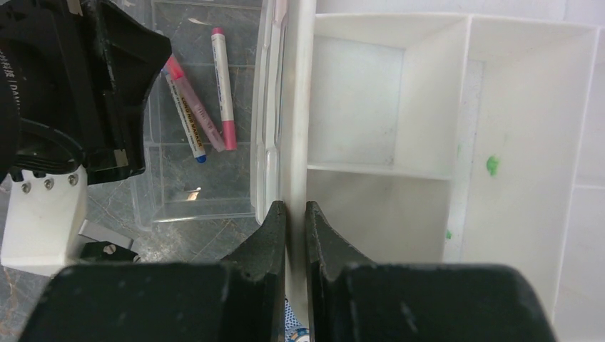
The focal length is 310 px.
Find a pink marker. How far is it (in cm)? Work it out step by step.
Position in the image: (221, 64)
Endpoints: (217, 27), (231, 150)
Size in the image = √((231 − 217)² + (150 − 27)²) = 124 px
Physical size ≈ 12.6 cm
Depth = focal length × physical size / size in the image = 310 × 12.6 / 124 = 31.5 cm
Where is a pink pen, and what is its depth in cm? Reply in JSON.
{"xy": [175, 70], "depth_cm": 30.8}
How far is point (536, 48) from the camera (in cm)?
14.4
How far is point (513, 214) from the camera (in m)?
0.152
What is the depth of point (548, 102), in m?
0.139
